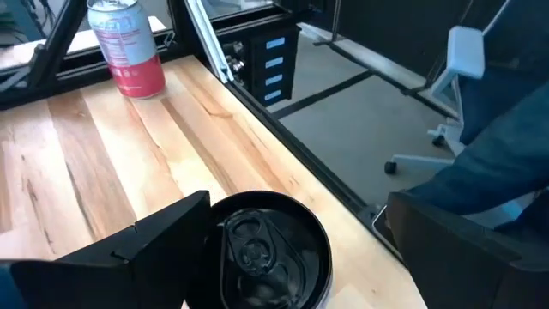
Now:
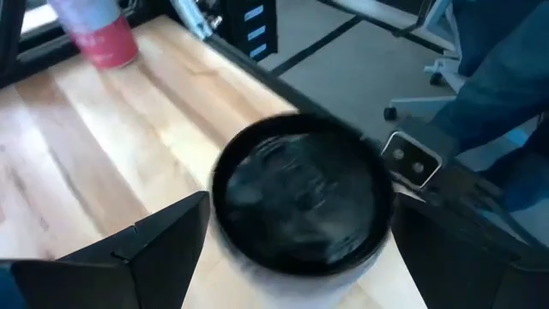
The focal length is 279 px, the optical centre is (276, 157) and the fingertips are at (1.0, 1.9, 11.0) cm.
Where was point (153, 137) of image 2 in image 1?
[163, 169]
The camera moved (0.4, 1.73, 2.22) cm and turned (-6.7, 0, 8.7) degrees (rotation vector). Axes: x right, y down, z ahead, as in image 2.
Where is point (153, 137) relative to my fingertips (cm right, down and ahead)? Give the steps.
Same point in image 1: (163, 169)
Lens distortion: small
With the camera's turn undone = (163, 169) rotated by (6.7, 0, -8.7) degrees = (164, 153)
Shift in y = 153 - 137 = 16 px
Pixels from centre = 153 - 157 = -4 px
Depth = (focal length · move down - pixels from centre · move ahead) / shift = (279 · 1.73 - (-4) · 2.22) / 16 = (482.67 - (-8.88)) / 16 = 491.55 / 16 = 30.7 cm
Right of the camera = (x - centre x) · depth / focal length = (153 - 276) · 30.7 / 279 = -13.5 cm
Down from the camera = (y - centre y) · depth / focal length = (137 - 157) · 30.7 / 279 = -2.2 cm
From the fingertips = (right, down, depth) - fingertips = (-13.5, -2.2, 30.7) - (1.0, 1.9, 11.0) = (-14.5, -4.1, 19.7) cm
Between the fingers? no
